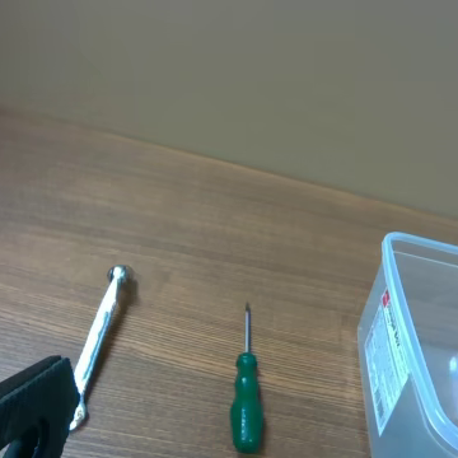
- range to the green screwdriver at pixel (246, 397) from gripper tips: 7.5 inches
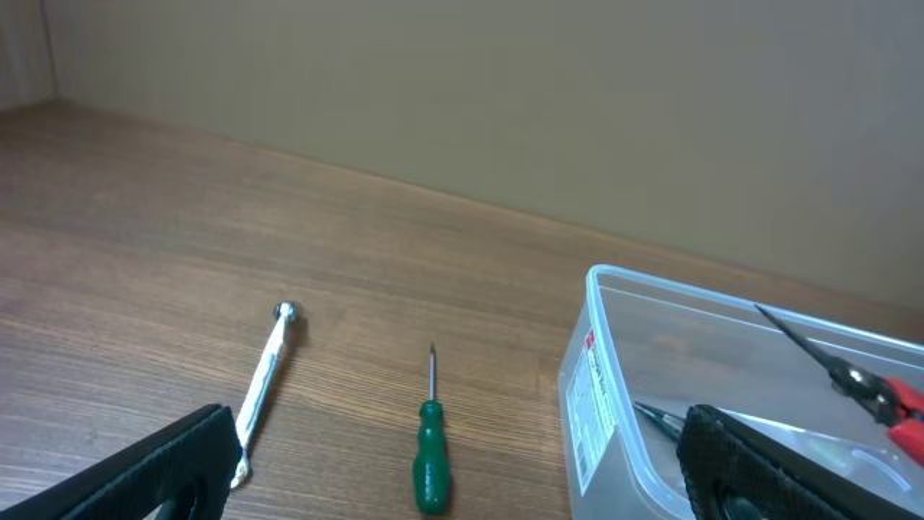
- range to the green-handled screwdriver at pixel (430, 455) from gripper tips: 7.4 inches
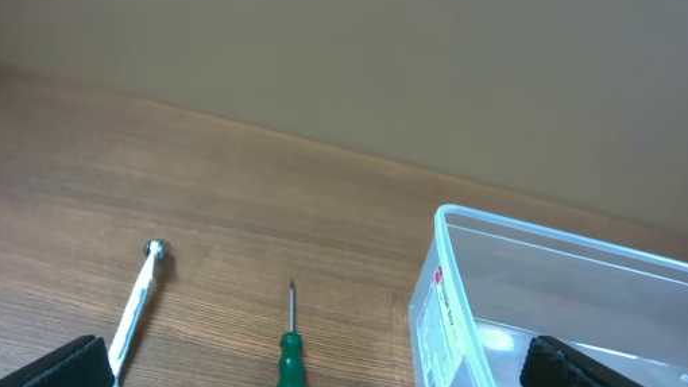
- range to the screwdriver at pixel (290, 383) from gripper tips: 7.4 inches
